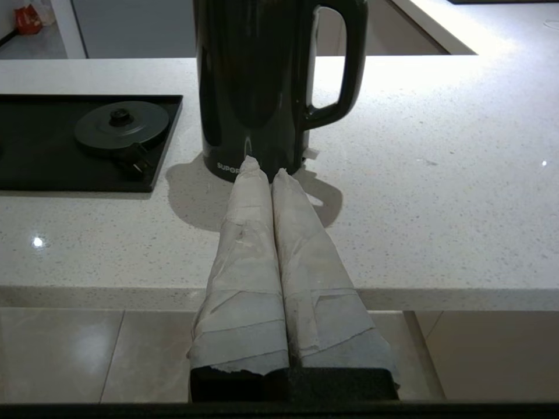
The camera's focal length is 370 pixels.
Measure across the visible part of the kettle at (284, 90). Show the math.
True size ≈ 17.3 cm
Opposite edges: (198, 90), (358, 90)
Apparent size = 358 − 198 = 160 px
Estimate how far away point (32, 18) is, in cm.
340.2
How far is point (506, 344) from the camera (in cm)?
81.9
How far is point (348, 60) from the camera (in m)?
0.362
